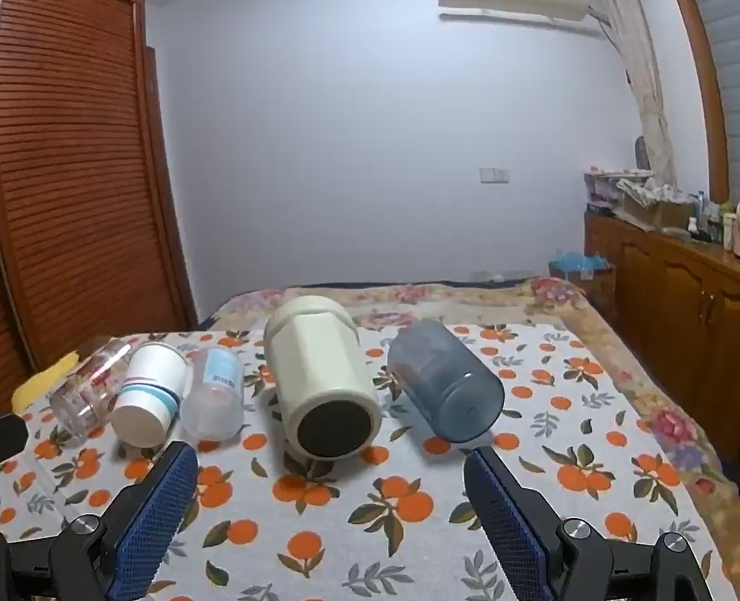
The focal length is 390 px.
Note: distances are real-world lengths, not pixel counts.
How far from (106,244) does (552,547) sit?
1257mm

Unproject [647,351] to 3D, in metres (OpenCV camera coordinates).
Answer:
(1.275, 0.184, 1.406)

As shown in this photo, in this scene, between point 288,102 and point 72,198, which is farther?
point 288,102

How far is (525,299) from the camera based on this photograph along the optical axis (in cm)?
131.6

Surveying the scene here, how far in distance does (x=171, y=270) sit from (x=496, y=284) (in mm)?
1282

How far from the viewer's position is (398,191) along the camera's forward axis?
2.16 metres

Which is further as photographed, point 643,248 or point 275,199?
point 275,199

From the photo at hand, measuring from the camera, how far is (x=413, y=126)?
2024 millimetres

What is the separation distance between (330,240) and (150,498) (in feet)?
7.39

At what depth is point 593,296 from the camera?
1.71 metres

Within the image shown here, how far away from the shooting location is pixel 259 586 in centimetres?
16.3

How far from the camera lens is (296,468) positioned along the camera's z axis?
0.26 meters

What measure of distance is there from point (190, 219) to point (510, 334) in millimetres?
2338

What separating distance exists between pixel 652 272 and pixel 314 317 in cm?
170.0

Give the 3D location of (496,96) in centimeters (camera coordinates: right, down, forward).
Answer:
(74.9, -119.1, 192.3)

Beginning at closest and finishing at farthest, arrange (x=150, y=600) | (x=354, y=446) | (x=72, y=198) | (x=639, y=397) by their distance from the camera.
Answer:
(x=150, y=600), (x=354, y=446), (x=639, y=397), (x=72, y=198)

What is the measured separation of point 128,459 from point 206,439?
7.6cm

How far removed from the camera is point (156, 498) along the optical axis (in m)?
0.07

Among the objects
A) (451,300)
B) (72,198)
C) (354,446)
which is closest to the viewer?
(354,446)

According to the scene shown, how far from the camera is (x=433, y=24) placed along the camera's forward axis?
1.80 metres

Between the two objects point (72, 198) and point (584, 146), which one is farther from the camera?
point (584, 146)

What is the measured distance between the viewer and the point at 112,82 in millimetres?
931

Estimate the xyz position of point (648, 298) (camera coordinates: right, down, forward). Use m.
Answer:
(1.270, -0.048, 1.412)
